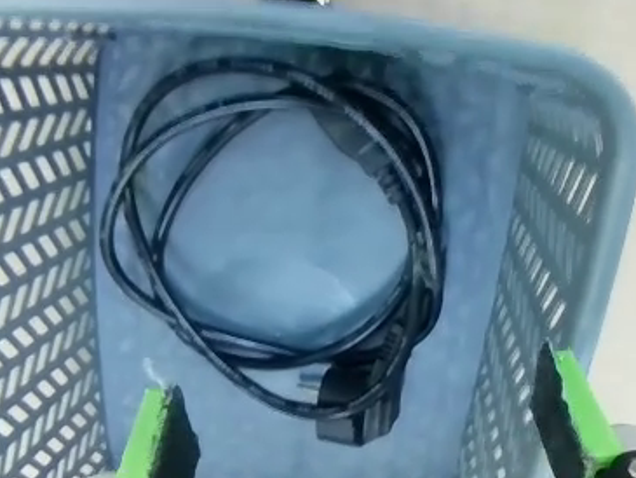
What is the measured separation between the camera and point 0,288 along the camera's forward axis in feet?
0.792

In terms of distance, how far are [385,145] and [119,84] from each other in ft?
0.432

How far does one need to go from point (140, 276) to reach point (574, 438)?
0.817 ft

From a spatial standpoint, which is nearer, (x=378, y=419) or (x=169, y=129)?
(x=169, y=129)

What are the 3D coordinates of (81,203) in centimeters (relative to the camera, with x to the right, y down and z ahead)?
(-11.6, -1.7, 29.4)

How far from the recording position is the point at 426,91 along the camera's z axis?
0.261m

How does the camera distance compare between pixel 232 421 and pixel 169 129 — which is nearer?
pixel 169 129

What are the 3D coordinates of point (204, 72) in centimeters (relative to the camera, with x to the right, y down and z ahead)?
(-5.0, -7.2, 26.8)

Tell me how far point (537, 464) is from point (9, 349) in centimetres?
21.5

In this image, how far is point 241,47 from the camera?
26.7 centimetres

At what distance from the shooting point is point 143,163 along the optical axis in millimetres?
294

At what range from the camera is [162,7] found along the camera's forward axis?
5.80 inches

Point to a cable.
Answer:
(417,238)

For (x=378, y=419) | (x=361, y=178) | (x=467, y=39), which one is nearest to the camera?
(x=467, y=39)

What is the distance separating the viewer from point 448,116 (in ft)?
0.862

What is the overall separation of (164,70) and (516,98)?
15.8 cm

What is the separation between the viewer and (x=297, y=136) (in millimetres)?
279

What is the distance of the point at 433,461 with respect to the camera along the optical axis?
1.051 ft
